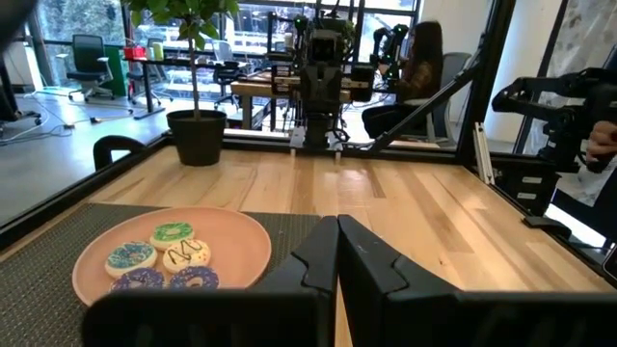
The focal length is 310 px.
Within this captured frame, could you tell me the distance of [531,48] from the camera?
10.436 feet

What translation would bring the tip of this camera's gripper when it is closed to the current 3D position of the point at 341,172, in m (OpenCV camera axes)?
(0.056, -0.030, 0.560)

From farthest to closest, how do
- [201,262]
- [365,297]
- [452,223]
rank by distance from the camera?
[452,223] > [201,262] > [365,297]

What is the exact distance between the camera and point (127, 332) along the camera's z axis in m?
0.036

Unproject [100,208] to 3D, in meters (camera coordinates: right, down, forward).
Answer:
(-0.311, 0.047, 0.458)

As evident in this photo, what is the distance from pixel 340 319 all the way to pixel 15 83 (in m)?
5.583

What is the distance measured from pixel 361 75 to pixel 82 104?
530.3 cm

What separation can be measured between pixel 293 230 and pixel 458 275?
0.217 meters

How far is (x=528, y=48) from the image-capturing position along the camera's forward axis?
3228 millimetres

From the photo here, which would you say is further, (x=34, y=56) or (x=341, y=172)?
(x=34, y=56)

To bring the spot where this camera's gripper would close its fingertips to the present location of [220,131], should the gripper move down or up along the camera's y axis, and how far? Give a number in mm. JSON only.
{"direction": "up", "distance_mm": 114}

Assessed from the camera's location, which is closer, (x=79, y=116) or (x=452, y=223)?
(x=452, y=223)

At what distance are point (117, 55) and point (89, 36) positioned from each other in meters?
0.400

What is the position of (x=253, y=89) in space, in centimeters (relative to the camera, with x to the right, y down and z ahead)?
(-26.4, -40.2, 142.8)

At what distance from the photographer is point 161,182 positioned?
0.561m

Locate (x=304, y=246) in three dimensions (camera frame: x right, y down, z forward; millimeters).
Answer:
(-2, 18, 80)

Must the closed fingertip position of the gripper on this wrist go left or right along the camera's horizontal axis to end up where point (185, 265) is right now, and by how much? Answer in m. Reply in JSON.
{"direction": "left", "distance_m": 0.140}

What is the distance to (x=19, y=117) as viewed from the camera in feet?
11.602

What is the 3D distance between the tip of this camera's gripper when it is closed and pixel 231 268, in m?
0.269

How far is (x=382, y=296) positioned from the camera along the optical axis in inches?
2.33

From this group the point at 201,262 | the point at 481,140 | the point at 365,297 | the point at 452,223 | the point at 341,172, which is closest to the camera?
the point at 365,297

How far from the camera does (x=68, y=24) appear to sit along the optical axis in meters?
4.261

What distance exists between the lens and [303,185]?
0.590 m

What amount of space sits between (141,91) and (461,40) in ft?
14.638

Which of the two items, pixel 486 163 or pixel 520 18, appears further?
pixel 520 18

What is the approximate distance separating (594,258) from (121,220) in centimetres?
64.5

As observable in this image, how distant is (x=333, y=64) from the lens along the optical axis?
0.566 metres
